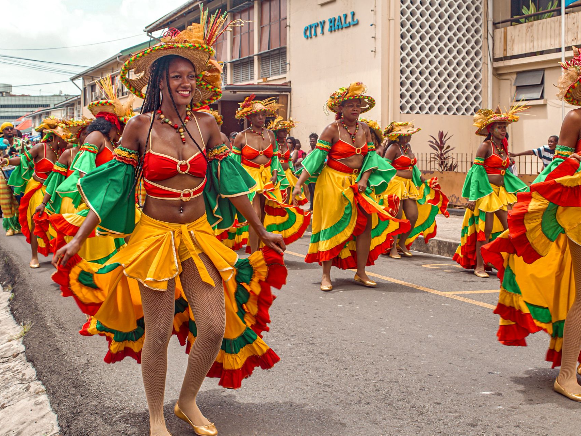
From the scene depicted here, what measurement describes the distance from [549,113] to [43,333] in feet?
50.8

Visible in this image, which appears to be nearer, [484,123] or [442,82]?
[484,123]

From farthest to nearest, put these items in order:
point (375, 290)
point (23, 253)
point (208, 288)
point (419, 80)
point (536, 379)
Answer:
point (419, 80) > point (23, 253) > point (375, 290) > point (536, 379) > point (208, 288)

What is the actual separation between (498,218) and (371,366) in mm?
4483

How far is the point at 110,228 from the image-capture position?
3818 millimetres

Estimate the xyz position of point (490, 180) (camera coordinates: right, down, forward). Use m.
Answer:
(2.60, -0.49, 8.85)

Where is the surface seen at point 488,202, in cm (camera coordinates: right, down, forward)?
(254, -19, 874)

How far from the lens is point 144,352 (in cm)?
366

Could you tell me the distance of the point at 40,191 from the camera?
10105 millimetres

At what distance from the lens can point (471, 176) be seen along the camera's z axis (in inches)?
352

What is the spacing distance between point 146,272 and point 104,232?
0.44m

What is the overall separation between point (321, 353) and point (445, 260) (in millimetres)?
5824

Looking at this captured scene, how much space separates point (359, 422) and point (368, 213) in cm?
415

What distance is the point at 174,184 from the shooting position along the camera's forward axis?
12.3 ft

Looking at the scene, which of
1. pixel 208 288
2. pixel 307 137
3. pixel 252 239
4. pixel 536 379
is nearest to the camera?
pixel 208 288

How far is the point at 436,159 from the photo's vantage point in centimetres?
1800

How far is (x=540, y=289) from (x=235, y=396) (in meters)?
2.16

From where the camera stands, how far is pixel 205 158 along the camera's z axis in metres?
3.90

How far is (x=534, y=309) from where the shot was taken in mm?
4617

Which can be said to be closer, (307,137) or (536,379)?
(536,379)

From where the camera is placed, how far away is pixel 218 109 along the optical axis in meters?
24.5

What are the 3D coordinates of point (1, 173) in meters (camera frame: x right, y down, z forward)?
(-6.35, -0.98, 15.09)

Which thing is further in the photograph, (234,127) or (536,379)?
(234,127)
